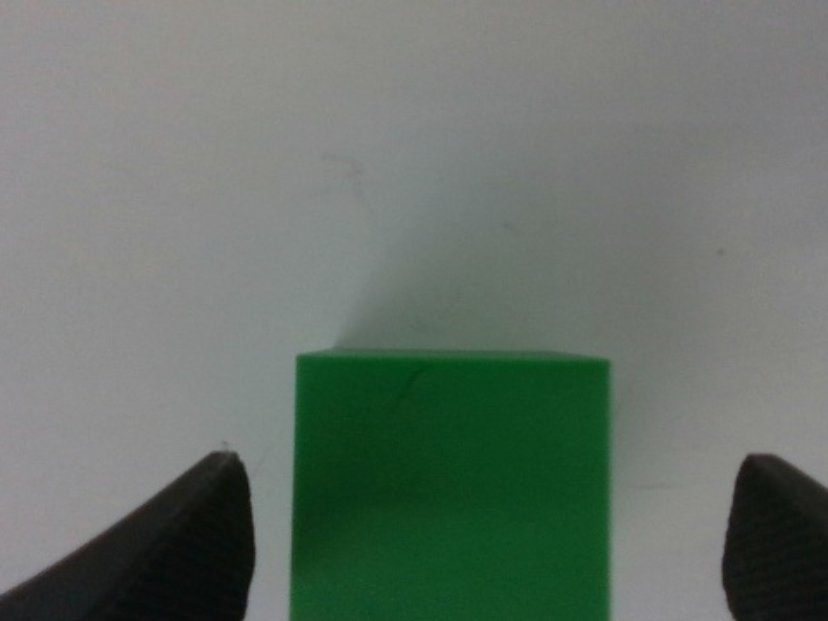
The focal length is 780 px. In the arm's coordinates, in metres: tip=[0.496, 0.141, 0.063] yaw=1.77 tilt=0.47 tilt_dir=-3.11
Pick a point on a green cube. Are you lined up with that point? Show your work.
Green cube: at (452, 478)
Where the gripper would land: (481, 525)
Gap right in the image: about -0.004 m
Gap up in the image: about 0.008 m
Image right, in the arm's axes = (cos(yaw), sin(yaw)) = (cos(1.77), sin(1.77)) = (-0.198, 0.980)
Image up, in the arm's axes = (-sin(yaw), cos(yaw)) = (-0.980, -0.198)
Move = gap right * image right + gap up * image up = -0.004 * (-0.198, 0.980) + 0.008 * (-0.980, -0.198) = (-0.007, -0.006) m
Target = tip + move = (0.496, 0.141) + (-0.007, -0.006) = (0.489, 0.135) m
Length of the move = sqrt((-0.007)^2 + (-0.006)^2) = 0.009 m
Lined up (within 0.02 m)? 0.009 < 0.02, so yes
